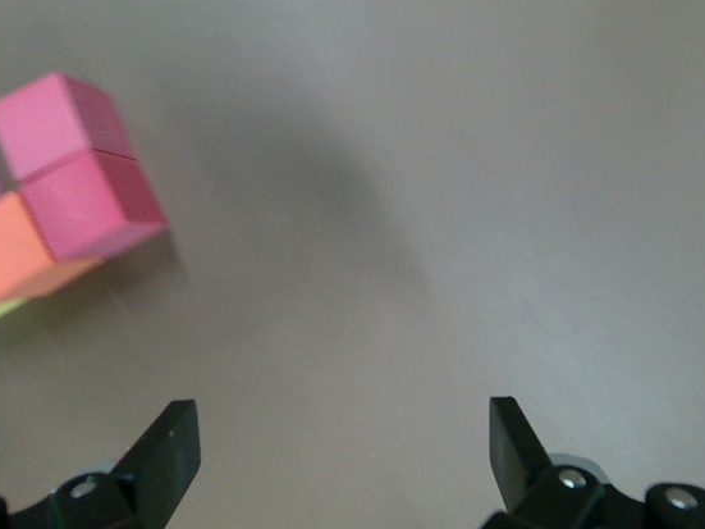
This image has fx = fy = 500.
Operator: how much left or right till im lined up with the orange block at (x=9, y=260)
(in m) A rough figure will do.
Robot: Left 0.24 m
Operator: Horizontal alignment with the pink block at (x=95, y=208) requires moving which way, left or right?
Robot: Left
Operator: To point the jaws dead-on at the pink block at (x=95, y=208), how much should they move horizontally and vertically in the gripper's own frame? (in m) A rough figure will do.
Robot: Left 0.18 m and up 0.05 m
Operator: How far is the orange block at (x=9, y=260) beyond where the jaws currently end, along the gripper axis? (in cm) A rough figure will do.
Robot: 18 cm
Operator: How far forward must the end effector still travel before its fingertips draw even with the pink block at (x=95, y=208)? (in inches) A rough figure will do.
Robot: 7 in
